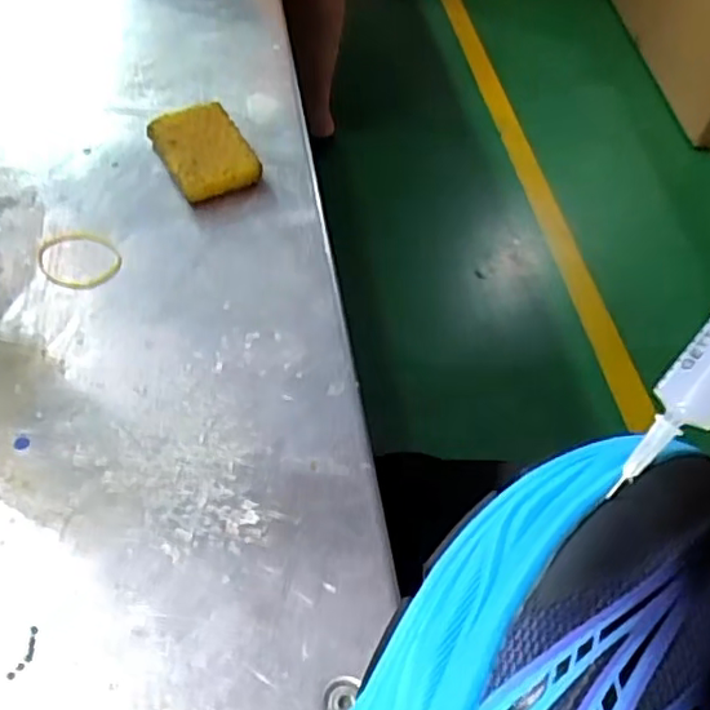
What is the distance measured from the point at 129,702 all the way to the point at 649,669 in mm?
166

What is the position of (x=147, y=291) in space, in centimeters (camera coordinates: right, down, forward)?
(-9.6, -3.0, 34.3)

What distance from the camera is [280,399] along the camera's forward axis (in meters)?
0.31

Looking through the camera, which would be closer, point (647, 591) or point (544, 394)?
point (647, 591)

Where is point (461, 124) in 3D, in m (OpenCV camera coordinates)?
(0.218, -0.470, 1.505)

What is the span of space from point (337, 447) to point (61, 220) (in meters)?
0.18

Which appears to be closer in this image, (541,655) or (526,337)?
(541,655)

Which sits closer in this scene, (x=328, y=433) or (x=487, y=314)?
(x=328, y=433)

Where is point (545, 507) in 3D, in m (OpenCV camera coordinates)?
(0.050, 0.040, 0.190)

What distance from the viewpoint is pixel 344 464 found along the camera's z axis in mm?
296

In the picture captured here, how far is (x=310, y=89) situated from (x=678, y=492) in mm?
1268

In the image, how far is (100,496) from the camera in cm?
28.3

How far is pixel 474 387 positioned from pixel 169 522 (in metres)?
0.98

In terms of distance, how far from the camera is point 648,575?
0.17 meters

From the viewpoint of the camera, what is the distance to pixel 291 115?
1.407 ft

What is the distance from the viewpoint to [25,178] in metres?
0.38

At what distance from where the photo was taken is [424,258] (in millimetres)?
1309

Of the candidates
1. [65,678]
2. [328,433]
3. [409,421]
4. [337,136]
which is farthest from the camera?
[337,136]

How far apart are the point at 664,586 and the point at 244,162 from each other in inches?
11.53

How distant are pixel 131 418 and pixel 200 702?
0.12 meters

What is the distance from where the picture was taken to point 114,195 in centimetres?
38.3

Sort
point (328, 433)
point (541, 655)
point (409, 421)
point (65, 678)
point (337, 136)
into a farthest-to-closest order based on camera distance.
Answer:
point (337, 136)
point (409, 421)
point (328, 433)
point (65, 678)
point (541, 655)

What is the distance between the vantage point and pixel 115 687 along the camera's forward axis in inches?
9.56
